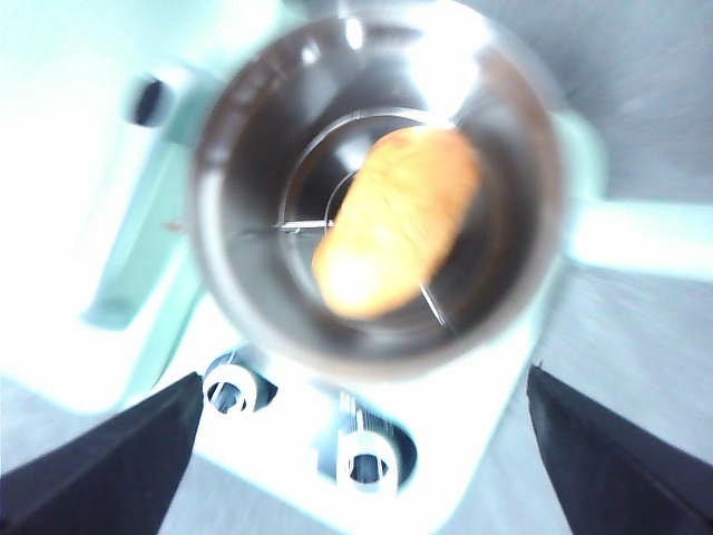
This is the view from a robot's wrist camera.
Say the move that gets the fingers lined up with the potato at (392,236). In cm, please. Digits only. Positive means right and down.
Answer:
[1.0, -0.9]
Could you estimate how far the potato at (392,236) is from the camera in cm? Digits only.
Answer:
20.3
